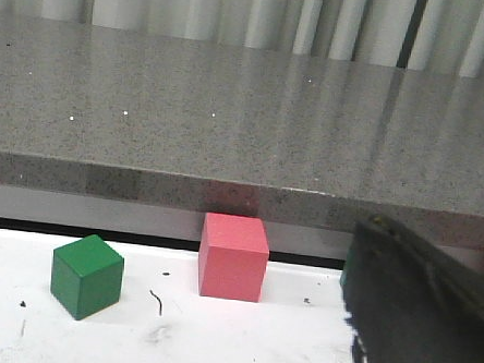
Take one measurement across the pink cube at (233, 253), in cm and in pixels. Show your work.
Actual size ≈ 8.1 cm
Edge pixels: (229, 297), (238, 216)
Size in the image = √((238 − 229)² + (297 − 216)²) = 81 px
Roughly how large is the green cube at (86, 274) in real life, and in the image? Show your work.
Actual size ≈ 7.6 cm
Edge pixels: (51, 291), (122, 259)
Size in the image = √((122 − 51)² + (291 − 259)²) = 78 px
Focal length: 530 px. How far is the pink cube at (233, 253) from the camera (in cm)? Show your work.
Distance from the camera = focal length × actual size ÷ size in the image = 530 × 8.1 ÷ 81 = 53.0 cm
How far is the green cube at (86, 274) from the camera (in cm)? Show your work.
Distance from the camera = focal length × actual size ÷ size in the image = 530 × 7.6 ÷ 78 = 51.6 cm
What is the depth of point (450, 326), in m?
0.074
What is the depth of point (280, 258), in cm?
60.6
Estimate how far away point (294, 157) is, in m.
0.642
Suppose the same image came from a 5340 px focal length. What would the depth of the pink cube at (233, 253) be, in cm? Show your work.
Distance from the camera = focal length × actual size ÷ size in the image = 5340 × 8.1 ÷ 81 = 534.0 cm
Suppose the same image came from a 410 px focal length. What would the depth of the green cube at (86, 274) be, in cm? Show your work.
Distance from the camera = focal length × actual size ÷ size in the image = 410 × 7.6 ÷ 78 = 39.9 cm
